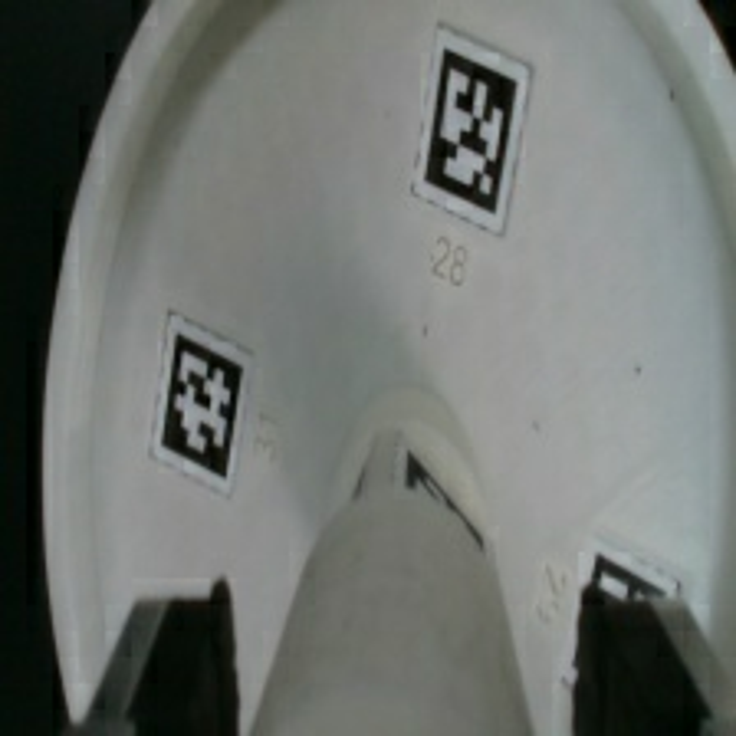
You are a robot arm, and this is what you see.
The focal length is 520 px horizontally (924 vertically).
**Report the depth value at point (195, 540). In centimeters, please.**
about 15.6 centimeters

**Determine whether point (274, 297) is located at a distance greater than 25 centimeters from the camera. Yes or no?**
no

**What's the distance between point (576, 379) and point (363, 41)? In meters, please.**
about 0.078 meters

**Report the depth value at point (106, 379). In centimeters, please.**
about 15.3 centimeters

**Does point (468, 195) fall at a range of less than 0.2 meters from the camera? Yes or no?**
yes

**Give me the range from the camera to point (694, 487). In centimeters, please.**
about 14.3 centimeters

